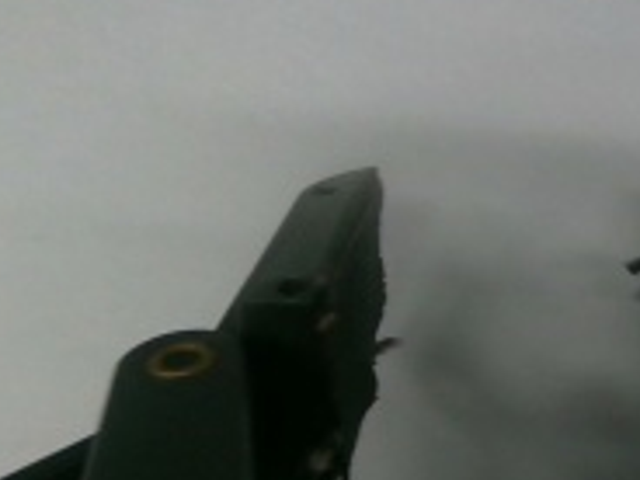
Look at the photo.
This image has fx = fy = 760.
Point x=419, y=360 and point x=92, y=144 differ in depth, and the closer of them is point x=419, y=360.
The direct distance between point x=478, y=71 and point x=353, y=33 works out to 28 millimeters.
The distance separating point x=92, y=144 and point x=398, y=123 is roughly 60 millimeters.
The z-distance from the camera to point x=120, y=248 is 145 millimeters.
